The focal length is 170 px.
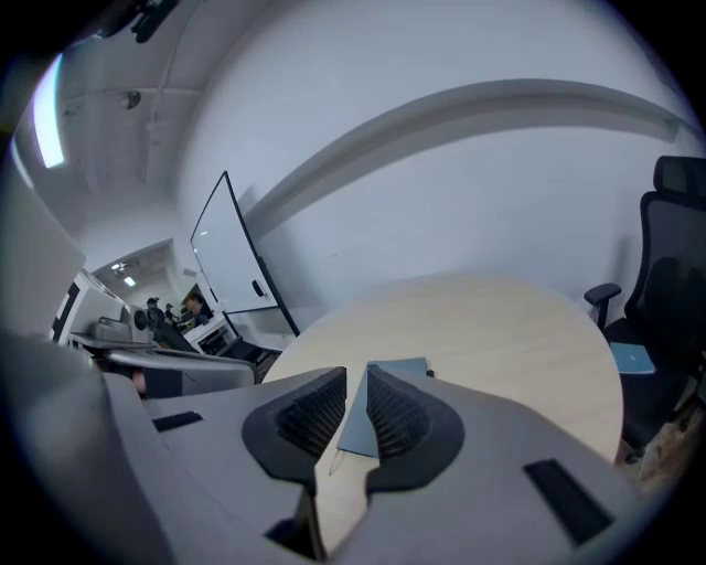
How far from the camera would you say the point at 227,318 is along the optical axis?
1757mm

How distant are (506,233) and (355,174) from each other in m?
0.821

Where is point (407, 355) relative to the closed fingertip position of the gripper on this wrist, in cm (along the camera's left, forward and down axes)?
(-14.4, 30.3, 14.0)

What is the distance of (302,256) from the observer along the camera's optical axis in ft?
3.948

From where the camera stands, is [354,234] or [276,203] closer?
[354,234]

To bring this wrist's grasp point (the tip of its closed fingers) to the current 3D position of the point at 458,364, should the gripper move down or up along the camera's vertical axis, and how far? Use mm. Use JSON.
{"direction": "down", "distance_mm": 130}

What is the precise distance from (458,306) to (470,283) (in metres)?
0.175

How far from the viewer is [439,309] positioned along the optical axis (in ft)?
1.758

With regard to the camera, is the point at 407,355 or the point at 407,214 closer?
the point at 407,355

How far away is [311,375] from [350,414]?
1.026ft

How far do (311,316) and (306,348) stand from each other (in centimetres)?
82.6

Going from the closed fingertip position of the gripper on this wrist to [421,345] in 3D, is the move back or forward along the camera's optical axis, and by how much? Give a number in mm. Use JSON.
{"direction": "forward", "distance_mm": 313}

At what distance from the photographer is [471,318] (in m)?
0.429

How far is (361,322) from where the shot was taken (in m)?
0.660

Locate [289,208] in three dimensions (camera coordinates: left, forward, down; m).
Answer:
(0.468, 1.080, -0.531)

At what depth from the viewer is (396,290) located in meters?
0.820

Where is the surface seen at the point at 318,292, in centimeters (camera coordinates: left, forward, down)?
(29.1, 128.0, 8.0)

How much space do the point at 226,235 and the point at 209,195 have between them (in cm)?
77.1

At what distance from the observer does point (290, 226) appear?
44.99 inches

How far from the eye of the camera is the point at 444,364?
334 millimetres

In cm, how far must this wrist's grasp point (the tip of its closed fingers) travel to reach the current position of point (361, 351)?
42.1

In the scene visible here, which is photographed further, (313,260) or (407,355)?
(313,260)

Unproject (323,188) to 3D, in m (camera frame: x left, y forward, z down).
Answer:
(0.191, 0.917, -0.571)

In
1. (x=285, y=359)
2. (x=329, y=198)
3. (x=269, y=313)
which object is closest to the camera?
(x=285, y=359)

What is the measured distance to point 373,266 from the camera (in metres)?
0.989

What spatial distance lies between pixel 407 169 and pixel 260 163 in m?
0.907

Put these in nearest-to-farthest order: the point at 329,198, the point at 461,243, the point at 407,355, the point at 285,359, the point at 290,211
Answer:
the point at 407,355 < the point at 285,359 < the point at 461,243 < the point at 329,198 < the point at 290,211
